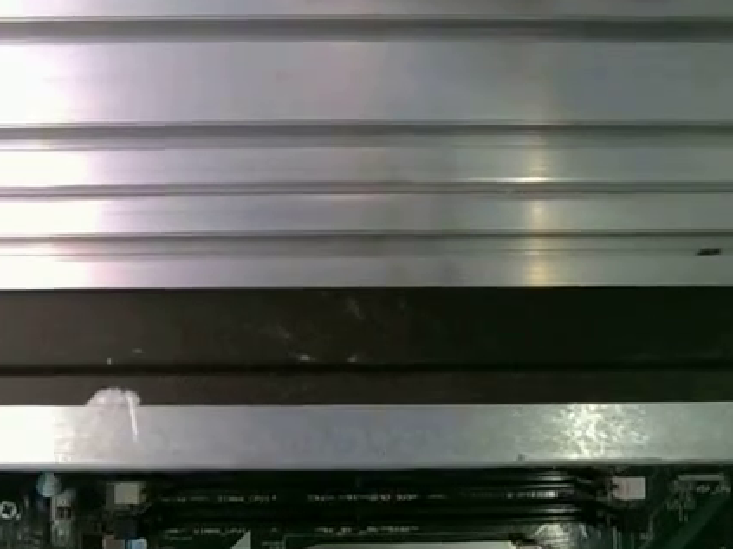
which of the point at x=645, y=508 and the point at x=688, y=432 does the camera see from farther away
point at x=645, y=508

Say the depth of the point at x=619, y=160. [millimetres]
268

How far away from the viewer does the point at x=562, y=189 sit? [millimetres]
265

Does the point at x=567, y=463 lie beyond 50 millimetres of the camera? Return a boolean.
True

